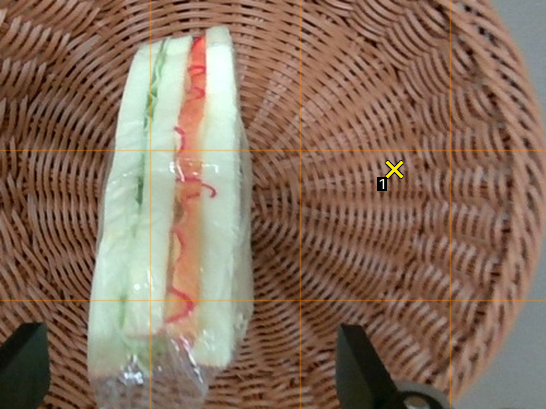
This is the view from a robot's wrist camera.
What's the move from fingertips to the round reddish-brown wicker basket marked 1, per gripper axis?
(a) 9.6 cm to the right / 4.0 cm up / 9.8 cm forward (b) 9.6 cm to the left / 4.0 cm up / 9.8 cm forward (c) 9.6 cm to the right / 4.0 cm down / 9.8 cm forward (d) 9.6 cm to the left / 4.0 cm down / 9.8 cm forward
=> a
